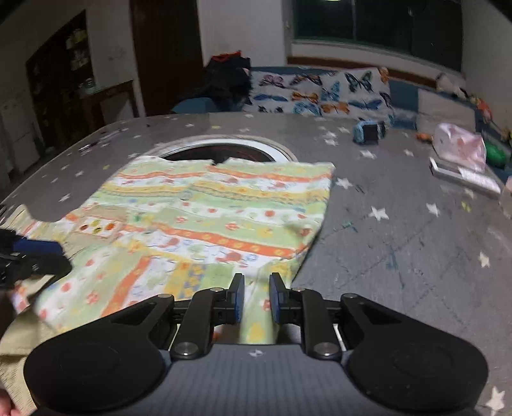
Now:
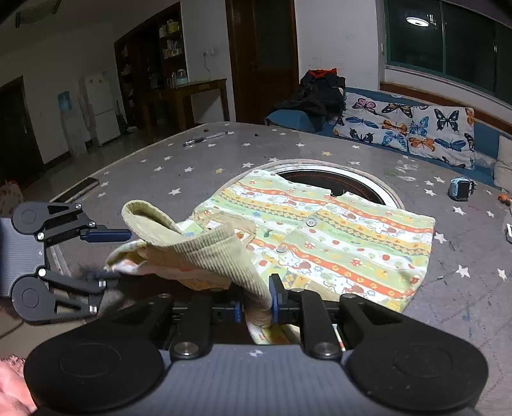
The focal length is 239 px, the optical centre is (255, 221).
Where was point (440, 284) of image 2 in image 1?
[348, 231]
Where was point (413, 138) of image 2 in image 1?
[325, 105]
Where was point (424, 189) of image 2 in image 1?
[324, 140]
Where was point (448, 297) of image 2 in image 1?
[361, 245]
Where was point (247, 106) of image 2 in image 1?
[156, 104]
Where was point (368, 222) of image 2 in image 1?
[252, 182]
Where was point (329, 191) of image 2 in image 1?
[210, 161]
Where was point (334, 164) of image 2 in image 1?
[222, 135]
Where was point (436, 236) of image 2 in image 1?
[338, 182]
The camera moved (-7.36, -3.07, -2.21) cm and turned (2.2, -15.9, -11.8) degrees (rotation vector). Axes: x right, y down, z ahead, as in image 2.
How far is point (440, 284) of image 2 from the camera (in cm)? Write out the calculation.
In image 1: (348, 231)
Lens distortion: too large to triangulate
Depth ≈ 21.0 cm
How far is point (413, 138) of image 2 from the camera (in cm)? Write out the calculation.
In image 1: (325, 105)
Lens distortion: too large to triangulate
Depth ≈ 142.3 cm
